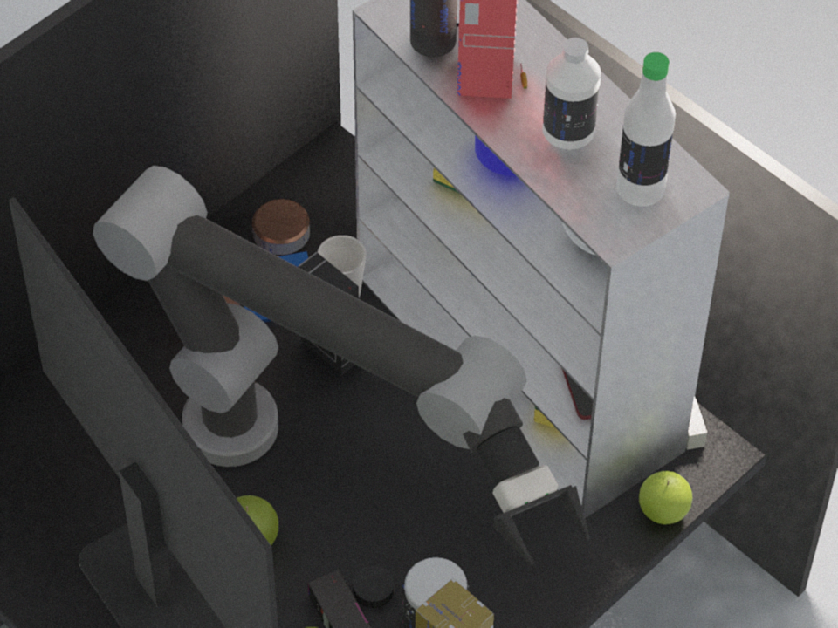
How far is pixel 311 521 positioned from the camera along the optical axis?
11.416ft

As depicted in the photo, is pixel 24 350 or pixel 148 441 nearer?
pixel 148 441

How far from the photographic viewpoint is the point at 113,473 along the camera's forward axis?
3.52m

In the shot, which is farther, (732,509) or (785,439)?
(732,509)

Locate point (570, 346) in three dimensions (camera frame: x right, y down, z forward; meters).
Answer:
(0.199, 0.043, 3.298)

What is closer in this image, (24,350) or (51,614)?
(51,614)

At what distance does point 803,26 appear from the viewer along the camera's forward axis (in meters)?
4.86

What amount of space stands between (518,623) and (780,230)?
0.67m

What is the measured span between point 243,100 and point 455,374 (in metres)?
0.62

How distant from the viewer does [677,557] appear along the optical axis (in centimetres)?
416.3

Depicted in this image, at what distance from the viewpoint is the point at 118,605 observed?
3388mm

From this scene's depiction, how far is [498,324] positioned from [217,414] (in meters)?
0.41

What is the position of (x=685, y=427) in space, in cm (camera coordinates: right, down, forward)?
(37.0, 15.8, 349.4)

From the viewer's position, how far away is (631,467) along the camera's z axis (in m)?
3.47

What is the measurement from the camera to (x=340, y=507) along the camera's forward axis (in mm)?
3493

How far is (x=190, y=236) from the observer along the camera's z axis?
3248 millimetres

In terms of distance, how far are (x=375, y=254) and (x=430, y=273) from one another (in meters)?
0.18
